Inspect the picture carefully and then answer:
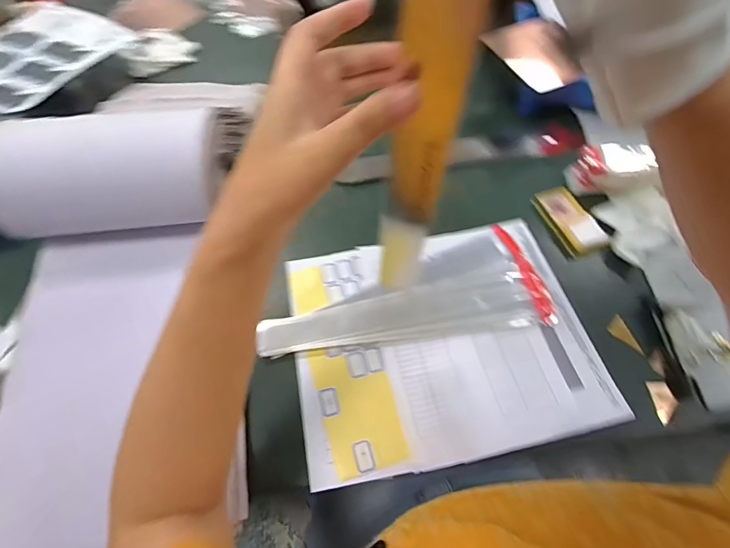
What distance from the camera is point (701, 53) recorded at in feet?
0.468

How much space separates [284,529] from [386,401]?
30.21 inches

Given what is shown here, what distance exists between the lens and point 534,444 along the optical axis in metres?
0.443

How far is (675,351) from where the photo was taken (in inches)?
19.16

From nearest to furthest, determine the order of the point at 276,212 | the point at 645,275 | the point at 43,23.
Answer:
1. the point at 276,212
2. the point at 645,275
3. the point at 43,23

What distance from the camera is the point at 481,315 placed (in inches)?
20.73

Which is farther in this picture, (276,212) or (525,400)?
(525,400)

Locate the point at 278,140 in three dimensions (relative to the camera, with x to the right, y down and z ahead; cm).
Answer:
(-4.5, -6.9, 20.6)

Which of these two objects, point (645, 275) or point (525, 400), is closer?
point (525, 400)

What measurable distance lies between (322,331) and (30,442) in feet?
1.152

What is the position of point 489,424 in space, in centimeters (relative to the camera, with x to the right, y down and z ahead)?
(14.2, 17.2, 45.3)

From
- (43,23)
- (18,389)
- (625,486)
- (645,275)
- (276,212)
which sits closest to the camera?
(276,212)

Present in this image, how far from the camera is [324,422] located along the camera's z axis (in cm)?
45.5

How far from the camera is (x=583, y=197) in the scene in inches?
23.85

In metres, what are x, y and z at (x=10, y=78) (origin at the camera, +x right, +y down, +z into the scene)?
(-0.549, -0.303, 0.614)

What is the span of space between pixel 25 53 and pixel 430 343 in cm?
78.8

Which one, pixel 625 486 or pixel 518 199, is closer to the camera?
pixel 625 486

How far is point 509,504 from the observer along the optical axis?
0.969 ft

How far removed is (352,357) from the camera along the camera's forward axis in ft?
1.611

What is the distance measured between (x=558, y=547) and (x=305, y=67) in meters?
0.333

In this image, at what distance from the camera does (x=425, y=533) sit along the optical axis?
0.275m

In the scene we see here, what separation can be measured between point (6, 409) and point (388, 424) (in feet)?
1.389

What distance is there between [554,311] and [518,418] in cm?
15.2
